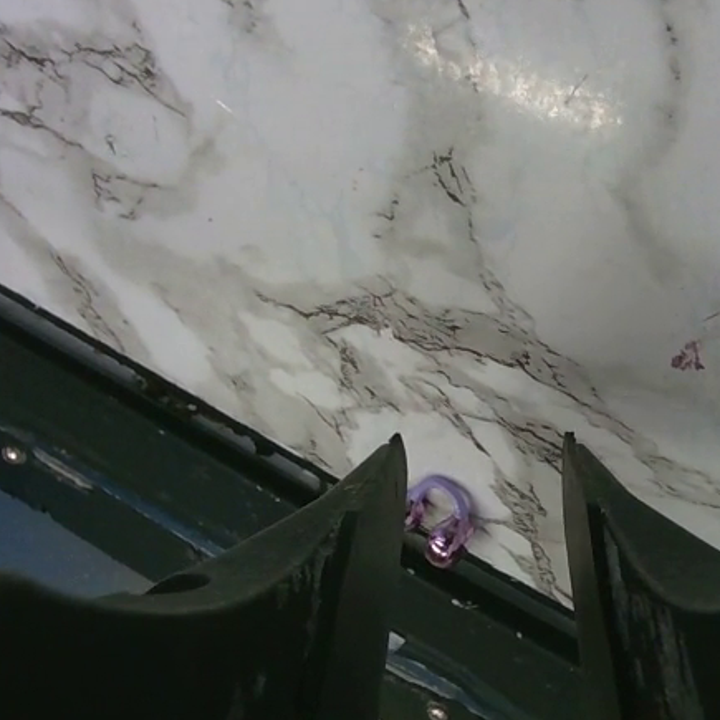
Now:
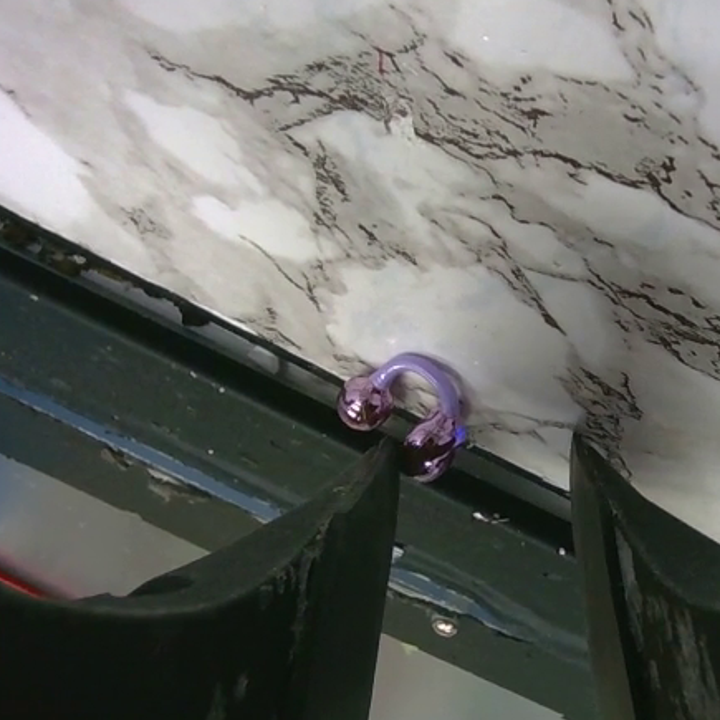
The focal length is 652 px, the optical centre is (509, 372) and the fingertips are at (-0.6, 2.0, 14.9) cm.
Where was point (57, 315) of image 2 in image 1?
[174, 444]
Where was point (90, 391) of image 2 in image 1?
[186, 502]
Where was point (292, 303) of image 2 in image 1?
[326, 436]
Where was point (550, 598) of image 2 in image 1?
[517, 682]
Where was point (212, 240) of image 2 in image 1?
[279, 395]
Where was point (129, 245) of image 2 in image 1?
[229, 398]
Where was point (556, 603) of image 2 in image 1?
[523, 687]
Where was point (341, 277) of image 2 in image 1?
[355, 418]
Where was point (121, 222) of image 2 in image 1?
[226, 383]
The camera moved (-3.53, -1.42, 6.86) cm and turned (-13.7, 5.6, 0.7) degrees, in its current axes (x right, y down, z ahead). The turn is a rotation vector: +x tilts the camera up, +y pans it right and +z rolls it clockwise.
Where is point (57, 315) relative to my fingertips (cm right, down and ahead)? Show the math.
Match in image 1: (174, 444)
Lens distortion: small, but the shift is too small to rely on once the turn is undone
Depth by eye ~ 17.9 cm
Right of the camera ~ -12.6 cm
Down from the camera ~ -1.6 cm
Offset = (right, down, depth) - fingertips = (-12.6, -1.6, 17.9) - (-0.6, 2.0, 14.9) = (-12.0, -3.6, 3.0) cm
Between the fingers? no
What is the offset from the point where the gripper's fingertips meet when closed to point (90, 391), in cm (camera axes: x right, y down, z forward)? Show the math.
Match in image 1: (186, 502)
Lens distortion: small
Corrected for the turn = (186, 502) rotated by (13.7, -5.6, -0.7) degrees = (110, 351)
Shift in y = 351 - 391 = -40 px
Pixels from centre = 351 - 372 = -21 px
Depth = (focal length * move down - pixels from centre * move ahead) / shift = (652 * (-1.42) - (-21) * 6.86) / (-40) = (-925.84 - (-144.06)) / (-40) = -781.78 / (-40) = 19.5 cm
Right of the camera ~ -12.7 cm
Down from the camera ~ 0.6 cm
Offset = (right, down, depth) - fingertips = (-12.7, 0.6, 19.5) - (-0.6, 2.0, 14.9) = (-12.1, -1.4, 4.6) cm
Between the fingers? no
